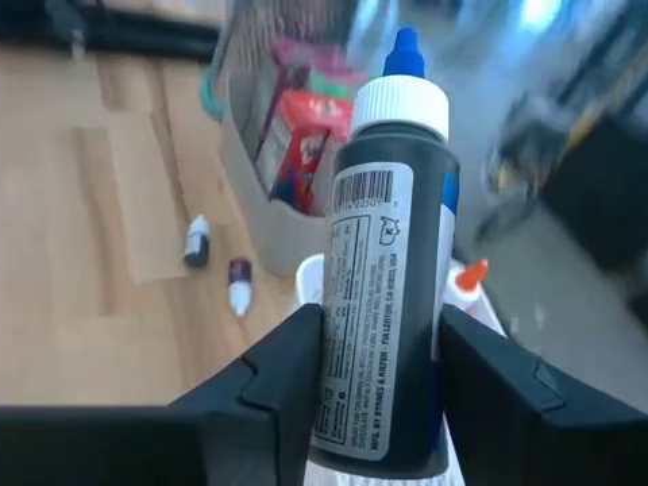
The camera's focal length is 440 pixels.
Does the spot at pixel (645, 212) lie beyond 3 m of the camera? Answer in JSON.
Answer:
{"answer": false}
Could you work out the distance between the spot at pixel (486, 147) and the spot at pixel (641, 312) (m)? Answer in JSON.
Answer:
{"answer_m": 1.17}
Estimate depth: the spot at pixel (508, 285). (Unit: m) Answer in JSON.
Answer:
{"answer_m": 1.80}
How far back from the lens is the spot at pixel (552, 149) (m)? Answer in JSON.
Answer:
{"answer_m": 2.62}
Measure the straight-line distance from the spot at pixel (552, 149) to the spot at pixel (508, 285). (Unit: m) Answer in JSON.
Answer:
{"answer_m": 1.28}
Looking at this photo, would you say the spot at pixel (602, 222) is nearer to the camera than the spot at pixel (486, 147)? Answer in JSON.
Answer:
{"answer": true}
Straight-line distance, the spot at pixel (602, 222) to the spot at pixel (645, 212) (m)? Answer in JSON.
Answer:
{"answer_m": 0.19}
